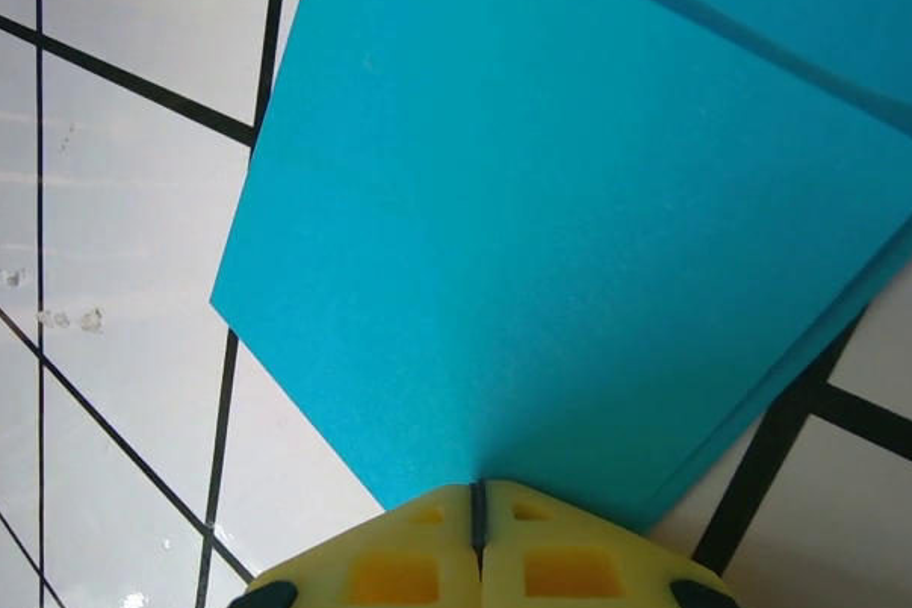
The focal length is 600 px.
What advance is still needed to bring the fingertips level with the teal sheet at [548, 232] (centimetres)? 0.7cm.
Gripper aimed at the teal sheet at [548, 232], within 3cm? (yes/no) No.
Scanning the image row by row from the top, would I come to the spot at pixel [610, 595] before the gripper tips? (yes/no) No.
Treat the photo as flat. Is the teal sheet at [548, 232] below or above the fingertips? Above.
